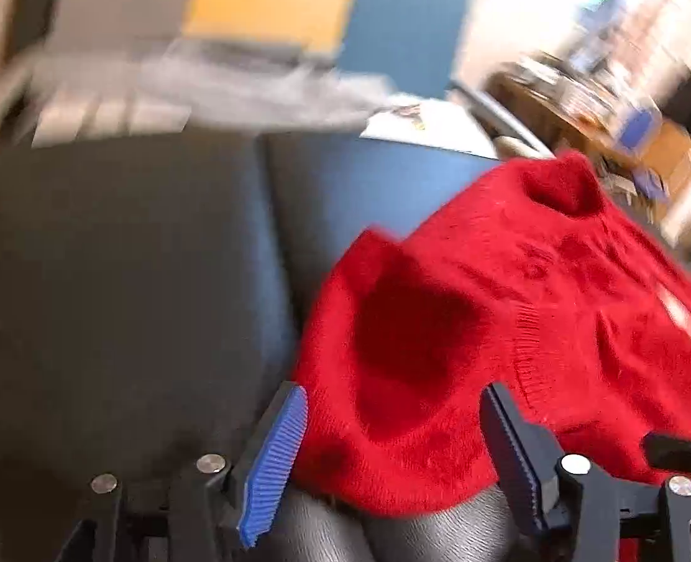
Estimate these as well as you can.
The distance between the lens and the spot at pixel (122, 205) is 28.9 centimeters.
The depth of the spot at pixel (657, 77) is 145.1 centimeters.
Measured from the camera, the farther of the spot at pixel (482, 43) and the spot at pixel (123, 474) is the spot at pixel (482, 43).
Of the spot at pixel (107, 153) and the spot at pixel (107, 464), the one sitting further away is the spot at pixel (107, 153).
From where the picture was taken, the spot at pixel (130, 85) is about 56.7 centimeters away.
